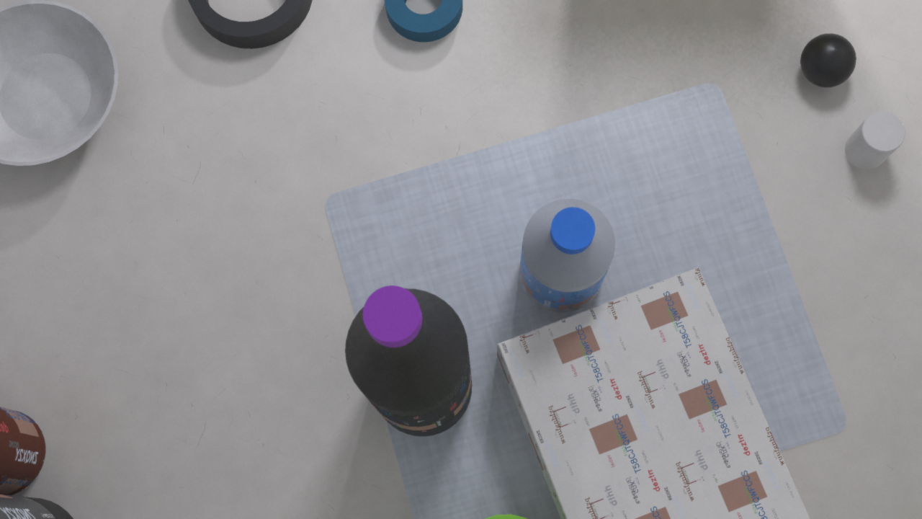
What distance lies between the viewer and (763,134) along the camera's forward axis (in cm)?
93.9

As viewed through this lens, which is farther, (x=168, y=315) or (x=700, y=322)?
(x=168, y=315)

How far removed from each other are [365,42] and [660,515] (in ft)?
1.47

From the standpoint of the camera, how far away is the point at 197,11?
0.95 m

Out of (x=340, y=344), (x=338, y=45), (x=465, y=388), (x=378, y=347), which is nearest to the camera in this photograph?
(x=378, y=347)

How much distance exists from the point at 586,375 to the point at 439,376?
181mm

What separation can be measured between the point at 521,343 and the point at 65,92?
434 millimetres

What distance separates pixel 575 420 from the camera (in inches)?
32.74

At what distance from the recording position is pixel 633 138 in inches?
37.01

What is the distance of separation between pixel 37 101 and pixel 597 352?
50.1 centimetres

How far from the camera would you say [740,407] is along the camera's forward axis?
0.83 meters

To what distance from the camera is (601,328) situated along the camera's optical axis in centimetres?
84.7

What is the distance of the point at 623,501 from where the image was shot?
2.683ft

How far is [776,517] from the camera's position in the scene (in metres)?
0.81

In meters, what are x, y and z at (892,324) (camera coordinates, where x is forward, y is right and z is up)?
(0.901, 0.335, -0.050)

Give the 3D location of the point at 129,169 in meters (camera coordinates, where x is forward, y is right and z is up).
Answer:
(0.944, -0.269, 0.073)

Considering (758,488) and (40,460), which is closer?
(758,488)

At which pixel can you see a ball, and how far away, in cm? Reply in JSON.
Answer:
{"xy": [827, 60], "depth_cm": 91.0}
